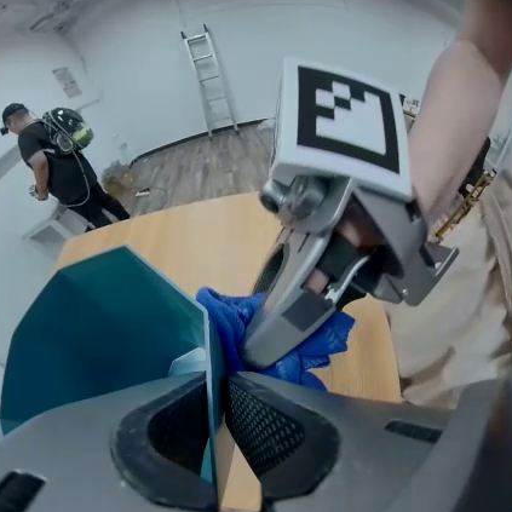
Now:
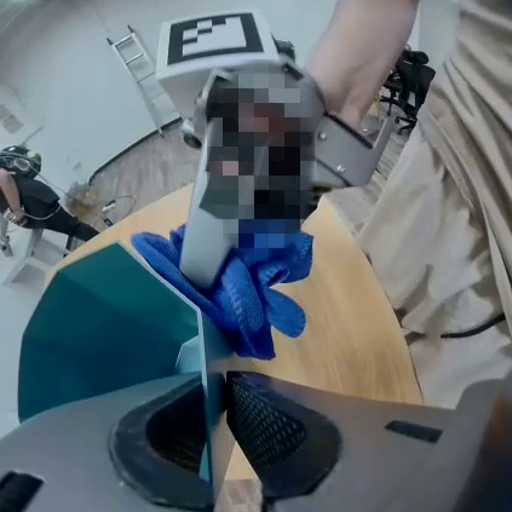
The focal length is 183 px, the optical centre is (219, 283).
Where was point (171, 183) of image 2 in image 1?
[208, 187]
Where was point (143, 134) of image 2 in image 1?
[193, 133]
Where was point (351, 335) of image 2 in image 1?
[351, 393]
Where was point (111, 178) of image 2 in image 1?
[153, 166]
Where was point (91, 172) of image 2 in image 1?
[134, 155]
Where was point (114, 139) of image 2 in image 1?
[164, 131]
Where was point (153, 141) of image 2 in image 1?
[201, 141]
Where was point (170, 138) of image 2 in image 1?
[218, 143]
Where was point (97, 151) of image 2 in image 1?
[145, 138]
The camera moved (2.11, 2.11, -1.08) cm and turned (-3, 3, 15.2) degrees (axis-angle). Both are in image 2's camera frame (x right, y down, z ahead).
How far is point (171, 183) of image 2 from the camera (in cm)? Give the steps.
In image 1: (208, 187)
Lens distortion: too large to triangulate
Depth by eye ≈ 203.2 cm
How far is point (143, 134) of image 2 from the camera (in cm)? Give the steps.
In image 1: (193, 133)
Lens distortion: too large to triangulate
Depth by eye ≈ 280.7 cm
